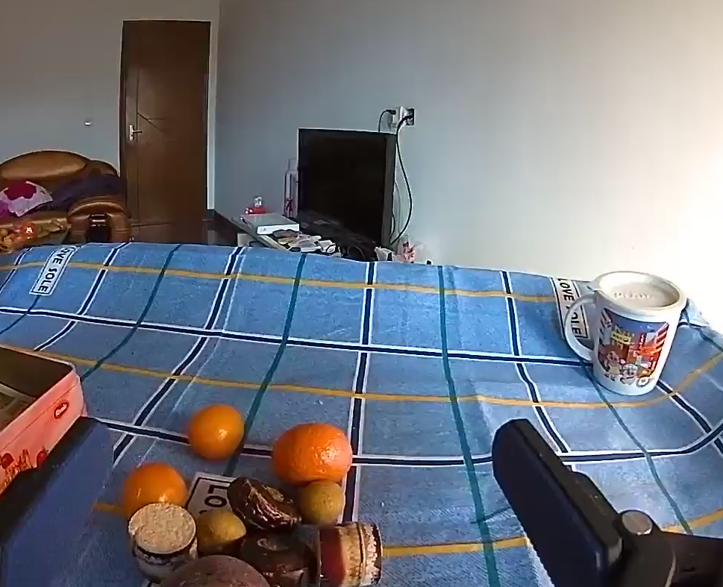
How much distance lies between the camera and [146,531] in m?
0.179

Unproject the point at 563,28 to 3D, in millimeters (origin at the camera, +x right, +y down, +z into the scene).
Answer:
(618, -760, 1087)

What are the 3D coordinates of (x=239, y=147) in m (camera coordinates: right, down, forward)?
(-1.000, -1.226, 3.595)

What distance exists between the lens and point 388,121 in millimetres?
1802

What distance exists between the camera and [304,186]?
2.233 meters

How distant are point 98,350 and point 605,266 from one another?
1.222 meters

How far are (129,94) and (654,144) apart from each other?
13.858 feet

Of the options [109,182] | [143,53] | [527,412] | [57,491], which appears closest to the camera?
[57,491]

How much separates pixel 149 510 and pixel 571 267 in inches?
51.17

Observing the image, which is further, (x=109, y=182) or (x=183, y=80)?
(x=183, y=80)

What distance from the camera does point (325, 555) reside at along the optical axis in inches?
7.28

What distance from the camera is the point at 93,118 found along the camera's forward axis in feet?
11.363

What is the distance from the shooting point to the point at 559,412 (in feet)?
1.177

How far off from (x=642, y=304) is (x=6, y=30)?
472.6 cm

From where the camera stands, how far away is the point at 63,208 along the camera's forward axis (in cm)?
287.3

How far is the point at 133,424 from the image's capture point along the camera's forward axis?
11.54 inches

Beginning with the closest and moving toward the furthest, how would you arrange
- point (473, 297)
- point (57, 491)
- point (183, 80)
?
point (57, 491)
point (473, 297)
point (183, 80)

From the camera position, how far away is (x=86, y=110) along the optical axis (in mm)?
3401

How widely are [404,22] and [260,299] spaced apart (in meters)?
1.671

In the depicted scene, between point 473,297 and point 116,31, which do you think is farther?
point 116,31

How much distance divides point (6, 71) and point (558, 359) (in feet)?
14.951

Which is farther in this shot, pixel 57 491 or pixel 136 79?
pixel 136 79

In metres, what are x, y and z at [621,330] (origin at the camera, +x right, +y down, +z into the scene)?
(0.238, 0.034, 0.369)
